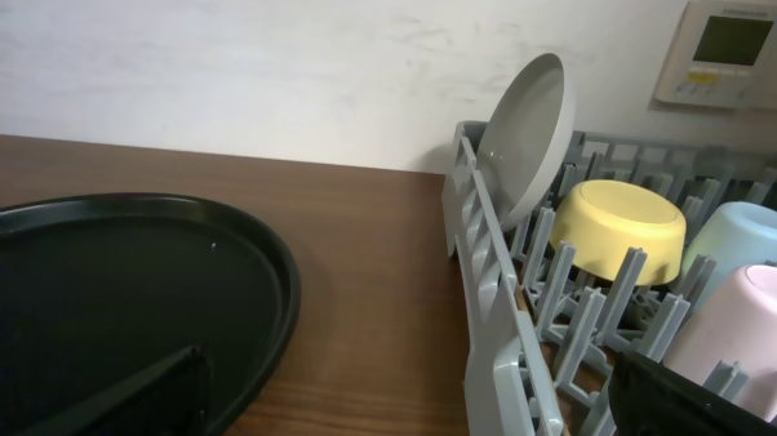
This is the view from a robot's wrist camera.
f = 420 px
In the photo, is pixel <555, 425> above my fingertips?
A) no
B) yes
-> A
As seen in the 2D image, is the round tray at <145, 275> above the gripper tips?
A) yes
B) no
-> A
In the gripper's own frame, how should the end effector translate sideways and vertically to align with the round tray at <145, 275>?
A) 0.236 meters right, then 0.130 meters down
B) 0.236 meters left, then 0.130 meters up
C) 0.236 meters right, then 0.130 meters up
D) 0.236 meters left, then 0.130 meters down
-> D
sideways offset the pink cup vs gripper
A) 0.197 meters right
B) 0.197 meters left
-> A
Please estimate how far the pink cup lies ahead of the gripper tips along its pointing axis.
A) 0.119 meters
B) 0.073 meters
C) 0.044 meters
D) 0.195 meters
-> A
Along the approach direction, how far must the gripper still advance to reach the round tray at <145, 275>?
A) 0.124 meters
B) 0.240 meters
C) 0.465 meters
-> B
